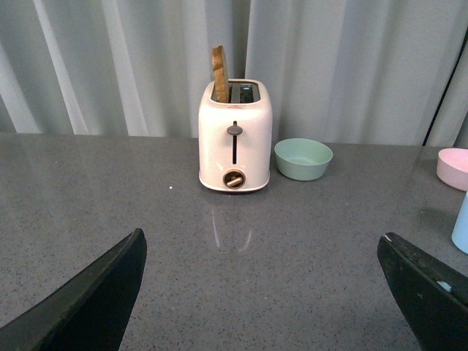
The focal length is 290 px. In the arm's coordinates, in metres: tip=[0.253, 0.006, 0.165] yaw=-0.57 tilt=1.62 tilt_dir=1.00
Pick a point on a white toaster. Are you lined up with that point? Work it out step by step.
White toaster: at (235, 140)
Spot straight below the gripper: below the image
Gap right in the image ≈ -0.002 m
Gap up in the image ≈ 0.367 m
Image right, in the arm's axes = (cos(yaw), sin(yaw)) = (cos(-0.57), sin(-0.57)) = (0.842, -0.540)
Image up, in the arm's axes = (-sin(yaw), cos(yaw)) = (0.540, 0.842)
Move = gap right · image right + gap up · image up = -0.002 · (0.842, -0.540) + 0.367 · (0.540, 0.842) = (0.196, 0.310) m
Goal = tip + move = (0.253, 0.006) + (0.196, 0.310) = (0.449, 0.316) m
Length of the move = √(0.196² + 0.310²) = 0.367 m
Lined up (within 0.02 m)? 0.367 ≥ 0.02, so no
